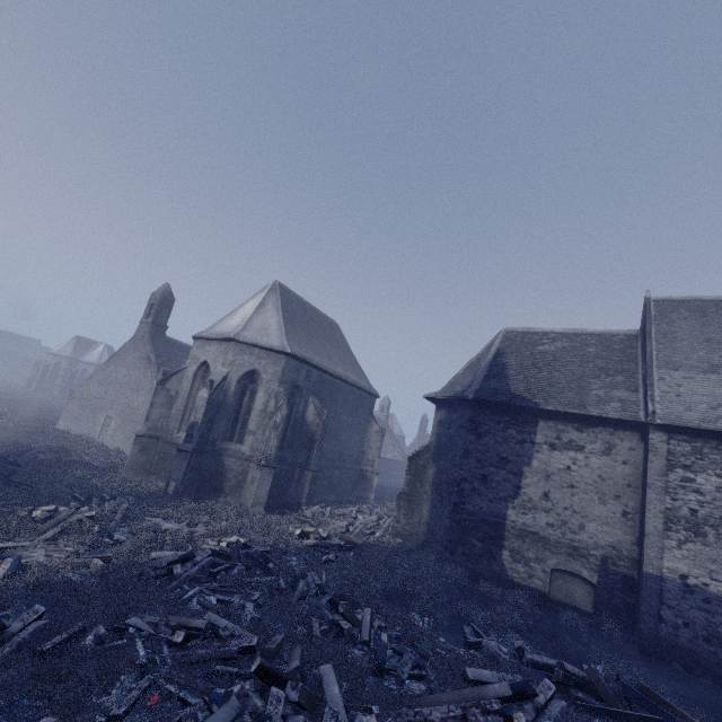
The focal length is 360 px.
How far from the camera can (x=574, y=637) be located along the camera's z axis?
10.8m

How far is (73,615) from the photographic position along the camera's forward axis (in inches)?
238

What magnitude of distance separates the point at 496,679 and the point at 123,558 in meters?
8.43

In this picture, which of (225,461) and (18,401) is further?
(18,401)

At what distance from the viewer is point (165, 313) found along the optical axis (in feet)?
95.1

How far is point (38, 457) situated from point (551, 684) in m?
21.1

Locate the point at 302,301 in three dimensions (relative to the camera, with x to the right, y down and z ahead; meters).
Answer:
(-3.74, -3.81, 23.22)

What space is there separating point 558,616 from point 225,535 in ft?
38.1

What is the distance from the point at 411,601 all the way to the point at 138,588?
290 inches

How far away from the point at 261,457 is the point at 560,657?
11921 millimetres

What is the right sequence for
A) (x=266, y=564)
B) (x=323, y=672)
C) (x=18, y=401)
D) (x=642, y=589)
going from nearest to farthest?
(x=323, y=672) → (x=266, y=564) → (x=642, y=589) → (x=18, y=401)

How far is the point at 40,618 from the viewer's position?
5824 millimetres

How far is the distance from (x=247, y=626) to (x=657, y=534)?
483 inches

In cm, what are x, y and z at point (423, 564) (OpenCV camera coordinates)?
(239, 779, 1380)

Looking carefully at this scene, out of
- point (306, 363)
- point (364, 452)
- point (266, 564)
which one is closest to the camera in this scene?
point (266, 564)

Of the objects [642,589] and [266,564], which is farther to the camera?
[642,589]

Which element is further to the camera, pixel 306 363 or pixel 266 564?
pixel 306 363

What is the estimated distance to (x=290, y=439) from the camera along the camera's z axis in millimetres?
19047

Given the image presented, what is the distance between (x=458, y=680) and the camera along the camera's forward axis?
255 inches

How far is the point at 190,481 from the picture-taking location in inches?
611

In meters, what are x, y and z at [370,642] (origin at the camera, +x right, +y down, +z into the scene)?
(0.20, 5.97, 7.66)

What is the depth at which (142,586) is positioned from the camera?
771cm

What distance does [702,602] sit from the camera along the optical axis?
410 inches
